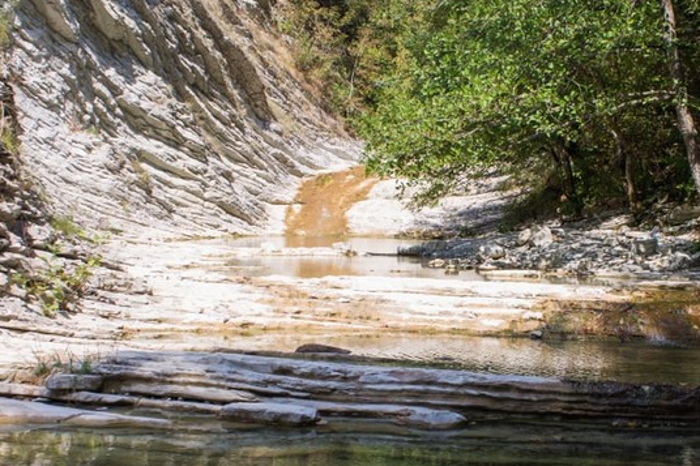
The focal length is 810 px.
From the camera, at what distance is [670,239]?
14.7 metres

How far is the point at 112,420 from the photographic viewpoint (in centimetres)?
559

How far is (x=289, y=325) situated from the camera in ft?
28.8

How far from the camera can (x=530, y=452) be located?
4.88 meters

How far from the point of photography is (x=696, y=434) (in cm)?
519

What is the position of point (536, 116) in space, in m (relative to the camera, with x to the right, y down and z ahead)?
(3.13, -1.95, 13.63)

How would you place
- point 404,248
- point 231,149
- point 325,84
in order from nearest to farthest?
point 404,248 < point 231,149 < point 325,84

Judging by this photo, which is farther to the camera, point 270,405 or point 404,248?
point 404,248

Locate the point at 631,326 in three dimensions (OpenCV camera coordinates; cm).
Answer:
(312, 104, 878)

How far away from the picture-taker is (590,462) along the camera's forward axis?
4625 millimetres

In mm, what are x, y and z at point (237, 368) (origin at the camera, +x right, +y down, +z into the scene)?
(-853, 1034, 6229)

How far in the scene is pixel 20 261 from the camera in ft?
26.9

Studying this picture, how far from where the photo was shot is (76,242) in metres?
9.73

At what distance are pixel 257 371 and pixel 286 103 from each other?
93.0 ft

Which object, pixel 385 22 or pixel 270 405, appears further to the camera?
pixel 385 22

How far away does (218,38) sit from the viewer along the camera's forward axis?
29.1 metres

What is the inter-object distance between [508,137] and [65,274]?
9680mm

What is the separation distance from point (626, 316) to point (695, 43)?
7688 millimetres

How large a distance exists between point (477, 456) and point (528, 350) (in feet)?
11.3

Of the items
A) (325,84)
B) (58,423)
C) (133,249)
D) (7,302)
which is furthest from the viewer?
(325,84)

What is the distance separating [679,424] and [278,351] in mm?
3583

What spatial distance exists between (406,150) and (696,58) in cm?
595

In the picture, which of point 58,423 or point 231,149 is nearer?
point 58,423
